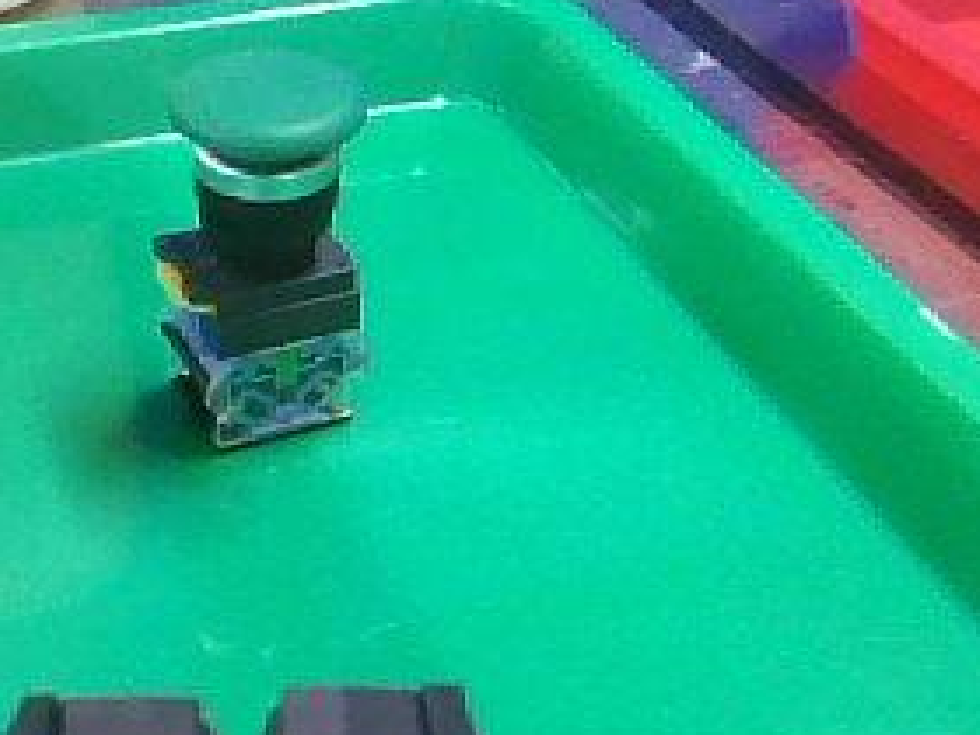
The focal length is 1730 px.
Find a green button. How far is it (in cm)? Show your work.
Location: (257, 106)
Edges: (169, 108), (365, 108)
Size in the image = 365 - 169 = 196 px
True size ≈ 3.7 cm
Distance = focal length × true size / size in the image = 1730 × 3.7 / 196 = 32.7 cm
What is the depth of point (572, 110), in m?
0.46
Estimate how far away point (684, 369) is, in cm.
38.7
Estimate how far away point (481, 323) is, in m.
0.40
